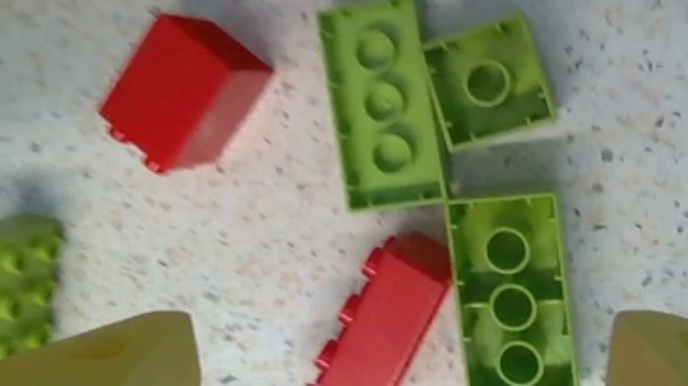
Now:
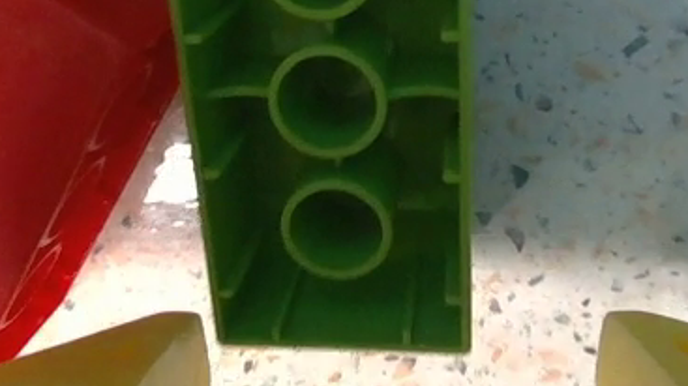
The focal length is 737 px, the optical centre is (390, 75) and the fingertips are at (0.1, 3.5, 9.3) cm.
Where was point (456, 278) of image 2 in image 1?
[572, 383]
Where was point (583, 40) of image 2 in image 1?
[623, 280]
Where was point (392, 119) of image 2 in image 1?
[539, 314]
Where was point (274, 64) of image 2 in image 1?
[490, 293]
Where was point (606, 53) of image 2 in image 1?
[634, 285]
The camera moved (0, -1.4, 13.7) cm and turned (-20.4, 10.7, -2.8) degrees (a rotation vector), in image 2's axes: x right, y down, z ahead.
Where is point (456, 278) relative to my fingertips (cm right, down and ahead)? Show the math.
In image 1: (572, 383)
Lens distortion: small
Without the rotation = (572, 383) rotated by (20.4, -10.7, 2.8) degrees = (414, 104)
Disparity in y = 104 - 278 = -174 px
Pixels from centre = 104 - 75 = 29 px
Depth = (focal length * move down - pixels from centre * move ahead) / disparity = (737 * (-1.4) - 29 * 13.7) / (-174) = (-1031.8 - 397.3) / (-174) = -1429.1 / (-174) = 8.2 cm
Right of the camera = (x - centre x) * depth / focal length = (456 - 390) * 8.2 / 737 = 0.7 cm
Down from the camera = (y - centre y) * depth / focal length = (278 - 75) * 8.2 / 737 = 2.3 cm
From the fingertips = (right, down, depth) - fingertips = (0.7, 2.3, 8.2) - (0.1, 3.5, 9.3) = (0.6, -1.2, -1.1) cm
Between the fingers? maybe
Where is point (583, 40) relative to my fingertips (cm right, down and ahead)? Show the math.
In image 1: (623, 280)
Lens distortion: small
Without the rotation = (623, 280) rotated by (20.4, -10.7, 2.8) degrees = (469, 16)
Disparity in x = 469 - 583 = -114 px
Pixels from centre = 469 - 390 = 79 px
Depth = (focal length * move right - pixels from centre * move ahead) / disparity = (737 * 0 - 79 * 13.7) / (-114) = (0 - 1082.3) / (-114) = -1082.3 / (-114) = 9.5 cm
Right of the camera = (x - centre x) * depth / focal length = (583 - 390) * 9.5 / 737 = 2.5 cm
Down from the camera = (y - centre y) * depth / focal length = (40 - 75) * 9.5 / 737 = -0.5 cm
From the fingertips = (right, down, depth) - fingertips = (2.5, -0.5, 9.5) - (0.1, 3.5, 9.3) = (2.4, -4.0, 0.2) cm
Between the fingers? no
